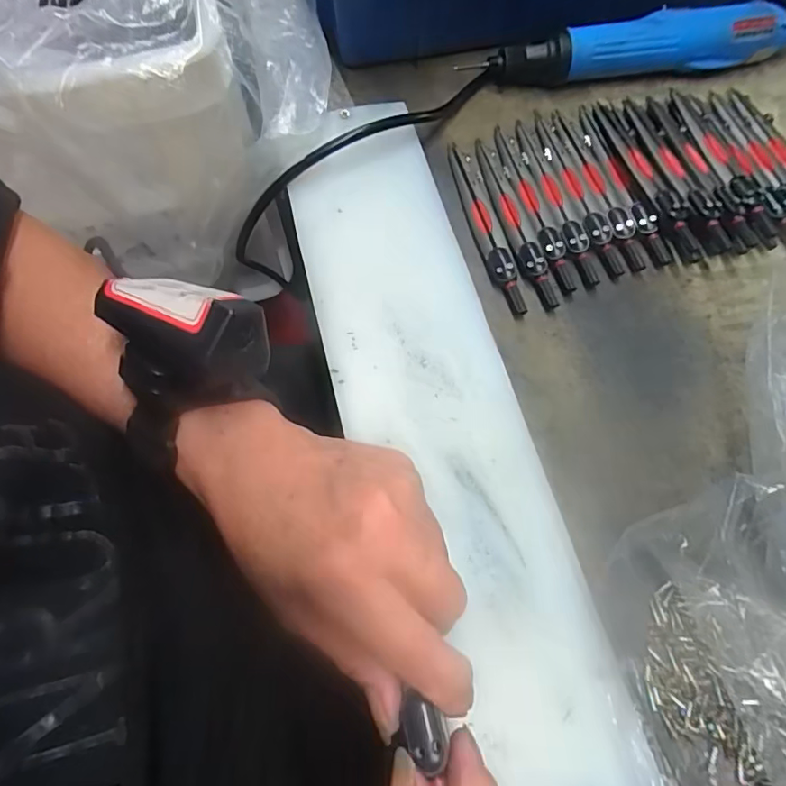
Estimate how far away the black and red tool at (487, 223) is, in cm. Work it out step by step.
Edges: (450, 146), (522, 317)
Actual size across the line of sight ≈ 11.5 cm
Size in the image = sqrt((522 - 450)^2 + (317 - 146)^2) = 186 px
Focal length ≈ 520 px
Depth = focal length * actual size / size in the image = 520 * 11.5 / 186 = 32.2 cm
